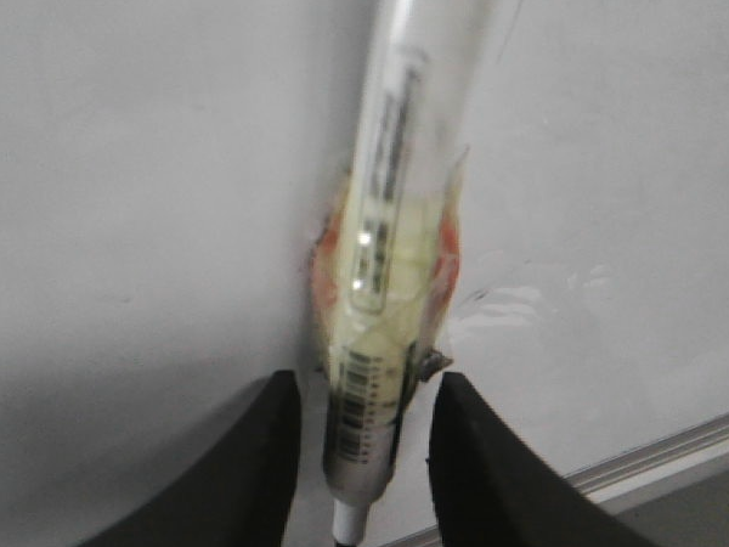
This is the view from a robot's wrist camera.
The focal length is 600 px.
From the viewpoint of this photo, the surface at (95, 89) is 9.6 centimeters away.
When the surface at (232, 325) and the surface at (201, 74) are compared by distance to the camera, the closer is the surface at (201, 74).
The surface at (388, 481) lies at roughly 11.9 centimeters from the camera.
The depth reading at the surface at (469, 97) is 10.5 centimeters.
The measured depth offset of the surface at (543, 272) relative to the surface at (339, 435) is 2.2 centimeters.
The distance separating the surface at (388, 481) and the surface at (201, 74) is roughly 8.3 centimeters.
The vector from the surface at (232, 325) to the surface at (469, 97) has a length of 6.4 centimeters.
